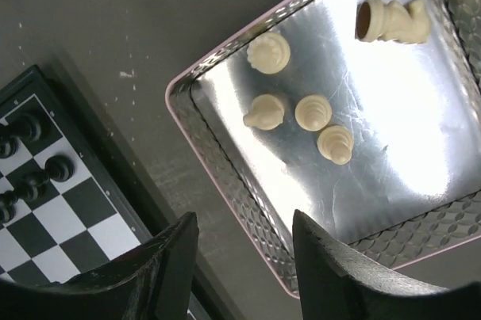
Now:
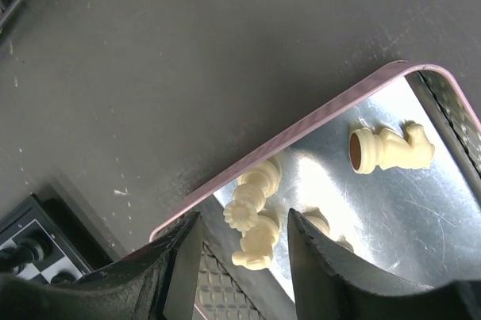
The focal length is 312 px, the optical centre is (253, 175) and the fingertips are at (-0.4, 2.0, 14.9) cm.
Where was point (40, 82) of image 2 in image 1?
out of view
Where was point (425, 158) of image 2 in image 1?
[423, 27]
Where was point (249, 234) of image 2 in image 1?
[259, 102]
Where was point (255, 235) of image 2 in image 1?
[264, 105]
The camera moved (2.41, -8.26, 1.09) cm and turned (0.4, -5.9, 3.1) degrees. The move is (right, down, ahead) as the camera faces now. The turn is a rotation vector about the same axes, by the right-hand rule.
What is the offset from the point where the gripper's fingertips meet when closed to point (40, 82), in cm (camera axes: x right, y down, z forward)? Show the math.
Match in image 1: out of view, so can't triangulate
Depth ≈ 21.4 cm
Right of the camera ≈ -14.8 cm
Down from the camera ≈ -6.5 cm
From the fingertips = (right, down, depth) - fingertips = (-14.8, -6.5, 21.4) - (-0.4, 2.0, 14.9) = (-14.4, -8.5, 6.5) cm
Between the fingers? no
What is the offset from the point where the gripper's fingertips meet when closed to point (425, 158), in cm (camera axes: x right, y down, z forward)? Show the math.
Match in image 1: (423, 27)
Lens distortion: small
Without the rotation = (423, 27) rotated by (-0.4, 5.9, -3.1) degrees = (458, 10)
Disparity in y = 10 - 158 = -148 px
Pixels from centre = 10 - 175 = -165 px
Depth = (focal length · move down - pixels from centre · move ahead) / disparity = (312 · (-8.26) - (-165) · 1.09) / (-148) = (-2577.12 - (-179.85)) / (-148) = -2397.27 / (-148) = 16.2 cm
Right of the camera ≈ 9.1 cm
Down from the camera ≈ -0.9 cm
From the fingertips = (right, down, depth) - fingertips = (9.1, -0.9, 16.2) - (-0.4, 2.0, 14.9) = (9.5, -2.9, 1.3) cm
Between the fingers? no
